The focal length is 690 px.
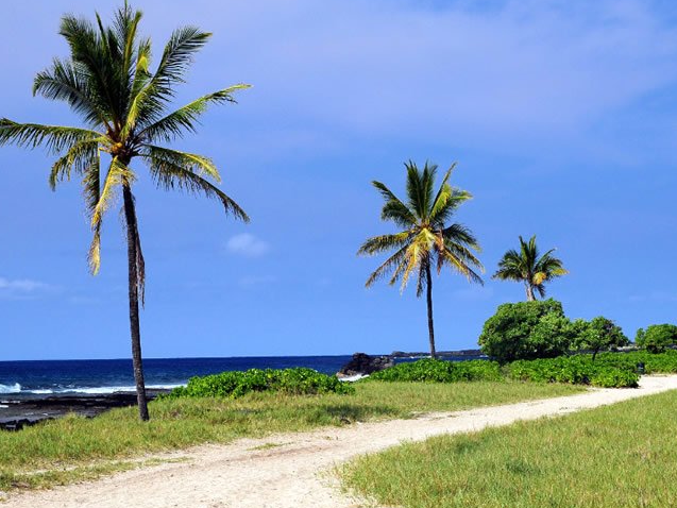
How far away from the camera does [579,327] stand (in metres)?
42.5

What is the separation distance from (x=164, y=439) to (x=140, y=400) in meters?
3.07

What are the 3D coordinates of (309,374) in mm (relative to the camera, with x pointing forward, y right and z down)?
(26275, -1089, 4594)

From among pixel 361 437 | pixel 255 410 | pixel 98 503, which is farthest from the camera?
pixel 255 410

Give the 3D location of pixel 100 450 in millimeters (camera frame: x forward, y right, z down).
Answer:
(13265, -4571, 3768)

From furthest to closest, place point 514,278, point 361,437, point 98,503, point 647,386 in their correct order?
point 514,278 → point 647,386 → point 361,437 → point 98,503

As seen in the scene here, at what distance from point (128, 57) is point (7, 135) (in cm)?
362

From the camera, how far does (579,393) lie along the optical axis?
27.3 m

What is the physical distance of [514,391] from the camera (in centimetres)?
2638

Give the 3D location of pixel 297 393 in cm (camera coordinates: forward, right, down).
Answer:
(2482, -149, 503)

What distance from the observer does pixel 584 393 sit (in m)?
27.3

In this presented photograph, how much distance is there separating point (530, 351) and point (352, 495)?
3259 centimetres

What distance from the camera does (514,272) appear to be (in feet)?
186

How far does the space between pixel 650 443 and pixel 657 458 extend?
154 cm

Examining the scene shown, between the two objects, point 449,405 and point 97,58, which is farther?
point 449,405

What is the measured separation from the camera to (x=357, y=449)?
13.9 meters

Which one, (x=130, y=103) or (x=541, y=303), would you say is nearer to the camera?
(x=130, y=103)

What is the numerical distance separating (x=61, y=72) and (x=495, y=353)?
3029 centimetres

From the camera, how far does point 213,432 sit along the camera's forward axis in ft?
51.6

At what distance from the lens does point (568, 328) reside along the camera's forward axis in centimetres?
4010

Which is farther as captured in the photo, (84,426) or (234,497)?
(84,426)

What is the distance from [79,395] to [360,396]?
31852mm

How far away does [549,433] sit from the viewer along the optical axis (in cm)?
1411
